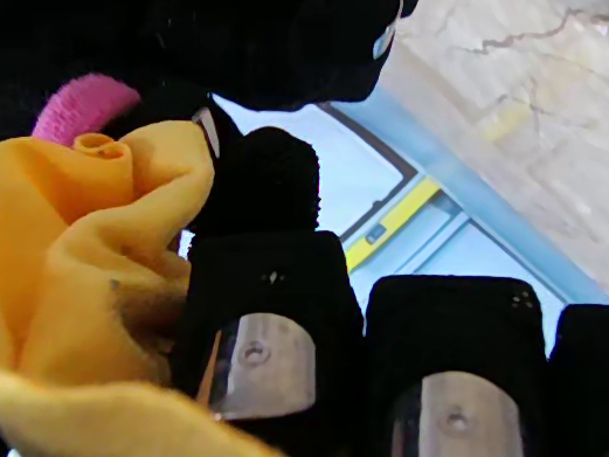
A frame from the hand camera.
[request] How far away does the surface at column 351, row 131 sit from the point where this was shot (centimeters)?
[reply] 61.5 cm
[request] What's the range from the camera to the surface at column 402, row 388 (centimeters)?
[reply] 8.8 cm
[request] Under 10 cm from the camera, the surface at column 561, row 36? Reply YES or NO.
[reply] NO
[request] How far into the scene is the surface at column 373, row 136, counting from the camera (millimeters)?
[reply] 604 mm
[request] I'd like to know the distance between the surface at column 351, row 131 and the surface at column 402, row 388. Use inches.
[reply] 21.3 in
